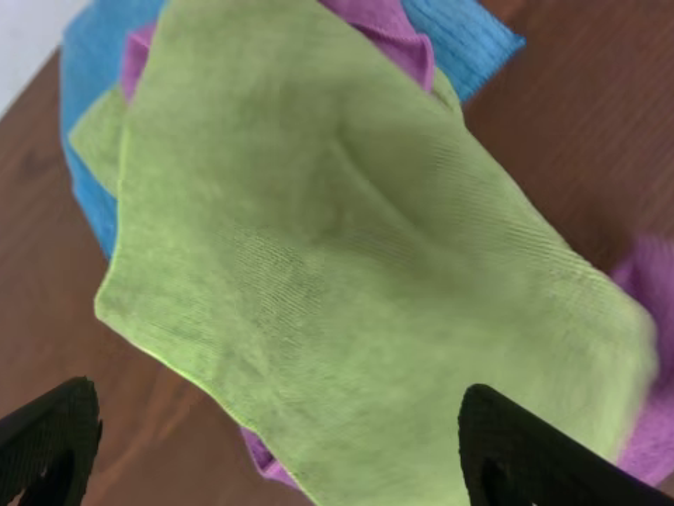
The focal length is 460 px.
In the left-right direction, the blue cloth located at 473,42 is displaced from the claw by 12 centimeters to the right.
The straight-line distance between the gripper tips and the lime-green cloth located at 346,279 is 15 centimeters.
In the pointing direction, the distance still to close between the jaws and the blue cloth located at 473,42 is 23 centimeters.
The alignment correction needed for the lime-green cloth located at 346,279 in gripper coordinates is 4 centimeters to the right and 4 centimeters down.
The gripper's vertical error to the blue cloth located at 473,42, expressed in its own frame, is 7 centimeters up.
